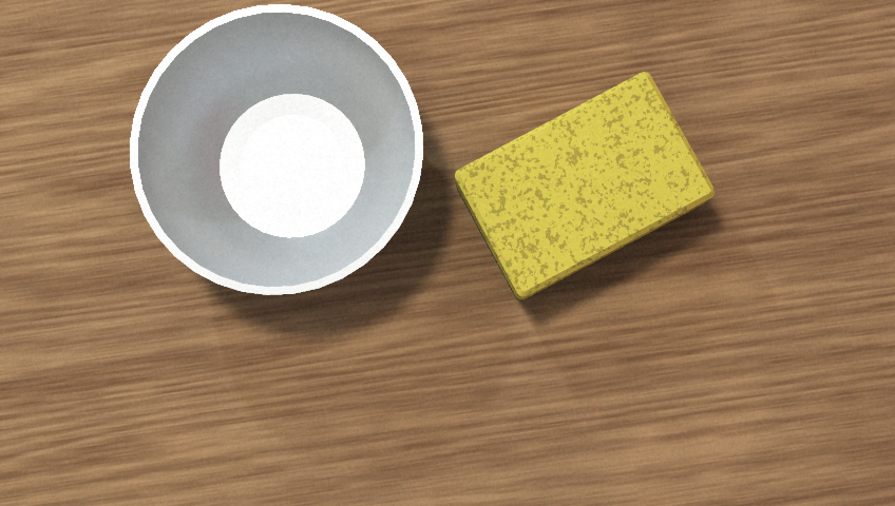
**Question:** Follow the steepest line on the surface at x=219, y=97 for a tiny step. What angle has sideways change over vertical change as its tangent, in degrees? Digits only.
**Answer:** 41

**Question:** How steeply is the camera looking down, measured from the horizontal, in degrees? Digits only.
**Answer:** 84

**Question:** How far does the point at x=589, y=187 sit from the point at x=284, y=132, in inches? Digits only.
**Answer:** 5.1

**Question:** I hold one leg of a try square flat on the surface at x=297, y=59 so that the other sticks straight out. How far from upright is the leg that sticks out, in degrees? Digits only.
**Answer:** 50

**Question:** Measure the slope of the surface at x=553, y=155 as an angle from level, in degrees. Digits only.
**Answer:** 0

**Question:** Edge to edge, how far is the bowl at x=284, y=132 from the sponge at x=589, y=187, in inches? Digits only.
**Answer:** 0.6

